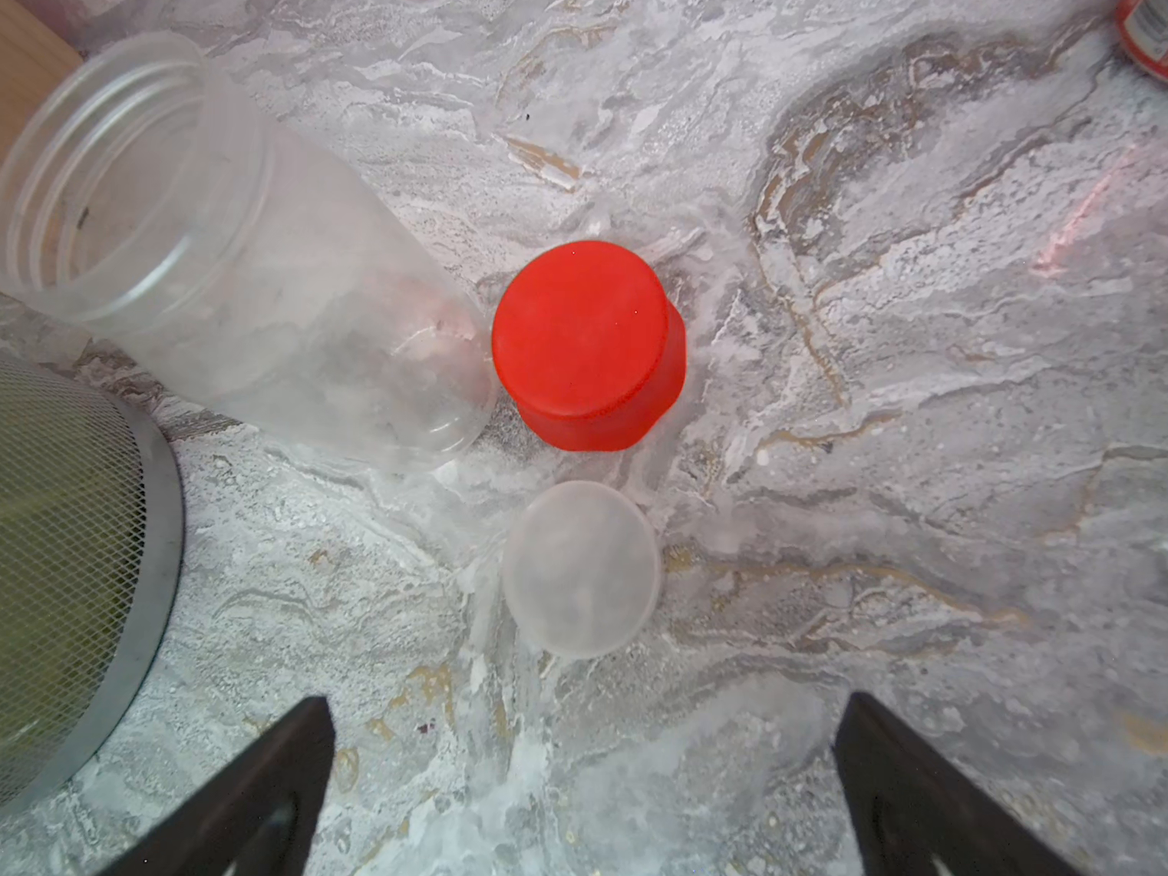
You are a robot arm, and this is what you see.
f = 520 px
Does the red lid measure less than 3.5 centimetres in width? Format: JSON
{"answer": false}
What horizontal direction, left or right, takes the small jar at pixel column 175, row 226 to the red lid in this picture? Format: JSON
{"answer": "right"}
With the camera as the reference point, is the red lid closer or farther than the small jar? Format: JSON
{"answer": "farther"}
